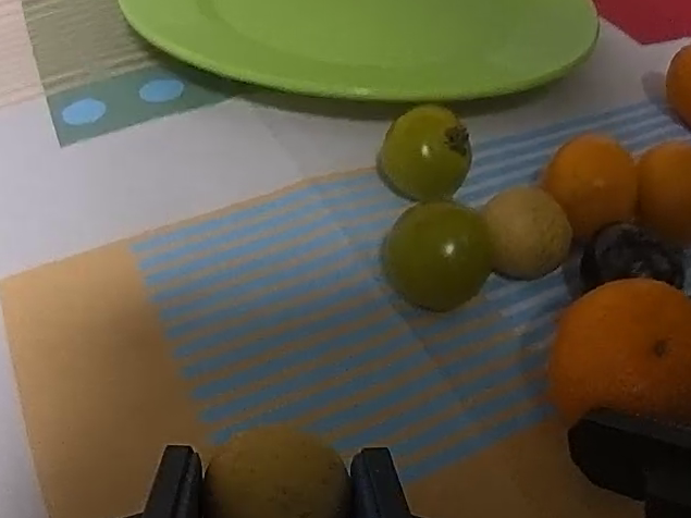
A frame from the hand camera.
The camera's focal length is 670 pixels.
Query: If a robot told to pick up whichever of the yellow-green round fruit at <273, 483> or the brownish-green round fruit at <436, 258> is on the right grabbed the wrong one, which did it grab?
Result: the yellow-green round fruit
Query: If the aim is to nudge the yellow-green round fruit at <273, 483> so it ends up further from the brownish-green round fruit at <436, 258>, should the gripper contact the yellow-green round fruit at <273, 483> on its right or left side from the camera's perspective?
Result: right
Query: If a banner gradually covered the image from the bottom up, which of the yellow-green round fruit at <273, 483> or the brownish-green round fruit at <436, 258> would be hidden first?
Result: the yellow-green round fruit
